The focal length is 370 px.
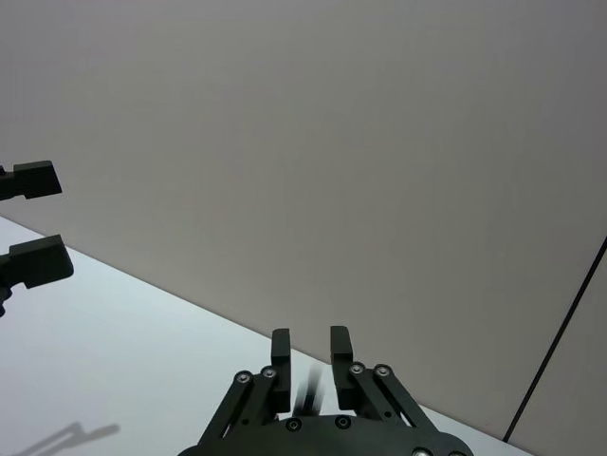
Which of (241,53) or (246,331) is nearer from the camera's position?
(241,53)

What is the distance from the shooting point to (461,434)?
40.2cm

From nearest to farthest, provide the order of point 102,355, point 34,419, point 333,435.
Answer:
point 333,435 → point 34,419 → point 102,355

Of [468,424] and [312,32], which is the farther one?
[468,424]

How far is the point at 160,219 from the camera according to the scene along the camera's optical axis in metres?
0.504

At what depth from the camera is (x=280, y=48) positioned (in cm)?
35.0

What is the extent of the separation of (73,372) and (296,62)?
413 mm

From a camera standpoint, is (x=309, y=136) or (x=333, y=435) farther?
(x=309, y=136)

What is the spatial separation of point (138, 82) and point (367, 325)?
0.391 m

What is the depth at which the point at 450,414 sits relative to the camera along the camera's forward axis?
16.22 inches

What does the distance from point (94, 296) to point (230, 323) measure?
0.195 metres

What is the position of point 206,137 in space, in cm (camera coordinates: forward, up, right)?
(42.4, 10.3, -10.7)

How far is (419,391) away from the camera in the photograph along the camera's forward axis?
41.9cm

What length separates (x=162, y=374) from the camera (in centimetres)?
42.6

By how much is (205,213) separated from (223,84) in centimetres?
15.7

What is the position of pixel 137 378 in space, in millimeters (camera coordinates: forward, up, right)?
(419, -170, -184)

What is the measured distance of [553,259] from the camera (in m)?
0.312

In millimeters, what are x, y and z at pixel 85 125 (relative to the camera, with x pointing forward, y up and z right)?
(513, 142, -297)

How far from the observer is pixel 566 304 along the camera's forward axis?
0.320 m

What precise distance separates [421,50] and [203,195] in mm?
285

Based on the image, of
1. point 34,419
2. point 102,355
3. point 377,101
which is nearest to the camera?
point 377,101

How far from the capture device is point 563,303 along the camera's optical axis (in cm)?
32.1

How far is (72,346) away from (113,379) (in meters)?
0.076
